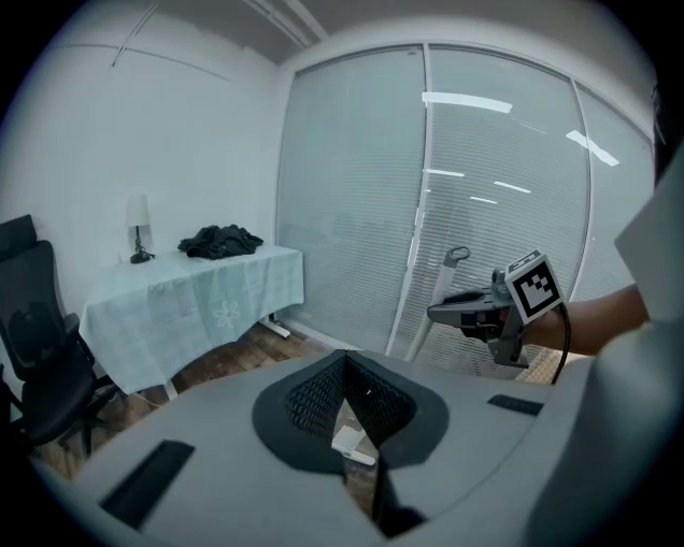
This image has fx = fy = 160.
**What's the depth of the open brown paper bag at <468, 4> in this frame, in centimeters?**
I can't find the open brown paper bag in this picture.

**Calculate the distance from the handle at <438, 292> to the spot at pixel <331, 207>. (in centimeters)**
~94.2 cm

